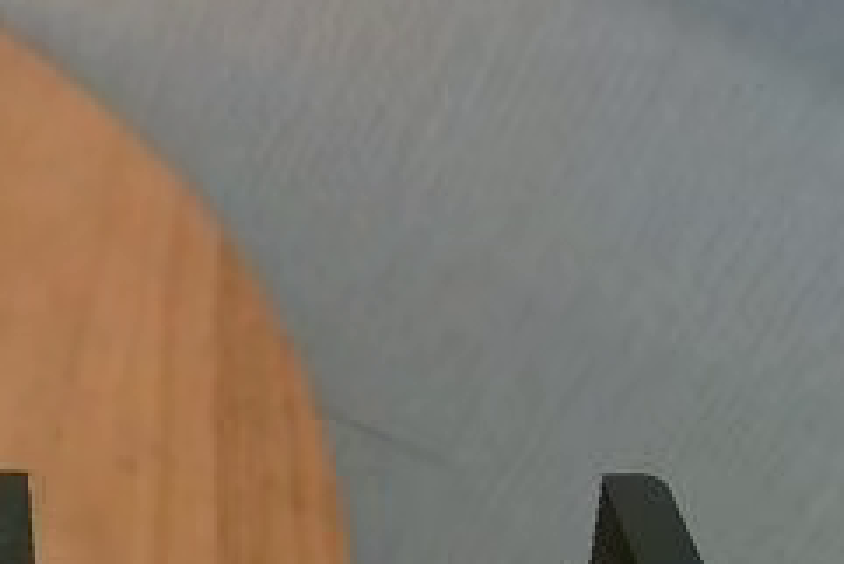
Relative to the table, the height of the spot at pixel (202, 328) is 0 cm.
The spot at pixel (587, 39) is 9 cm above the table.
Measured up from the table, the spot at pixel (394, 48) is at 6 cm.
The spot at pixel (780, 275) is 3 cm above the table.
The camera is 25 cm above the table.
